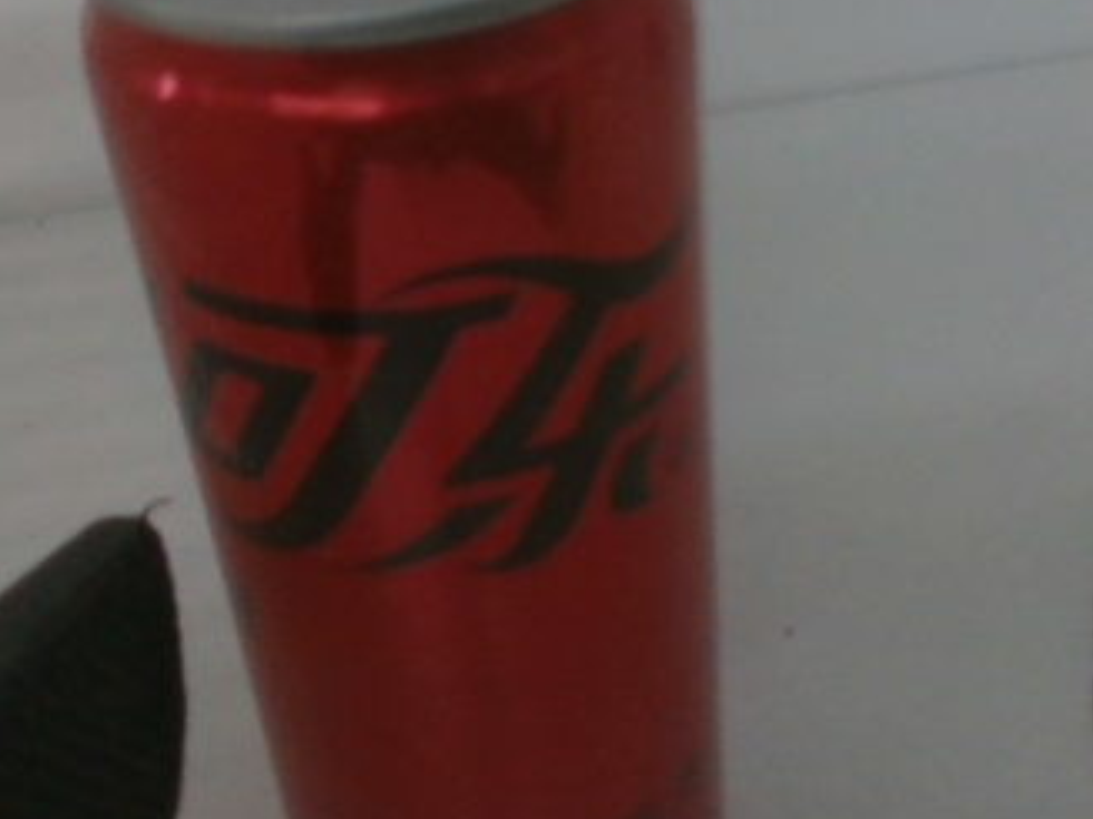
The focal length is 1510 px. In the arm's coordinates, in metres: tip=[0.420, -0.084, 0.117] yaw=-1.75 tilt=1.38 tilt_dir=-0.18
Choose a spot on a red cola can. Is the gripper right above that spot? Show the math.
Red cola can: pixel (402, 329)
Spot straight below the gripper: below the image
Gap right in the image ≈ -0.020 m
Gap up in the image ≈ 0.020 m
Image right, in the arm's axes = (cos(yaw), sin(yaw)) = (cos(-1.75), sin(-1.75)) = (-0.178, -0.984)
Image up, in the arm's axes = (-sin(yaw), cos(yaw)) = (0.984, -0.178)
Move = gap right × image right + gap up × image up = -0.020 × (-0.178, -0.984) + 0.020 × (0.984, -0.178) = (0.023, 0.016) m
New position = tip + move = (0.420, -0.084) + (0.023, 0.016) = (0.443, -0.068) m
Length of the move = √(0.023² + 0.016²) = 0.028 m
Lined up (within 0.02 m)? 0.028 ≥ 0.02, so no
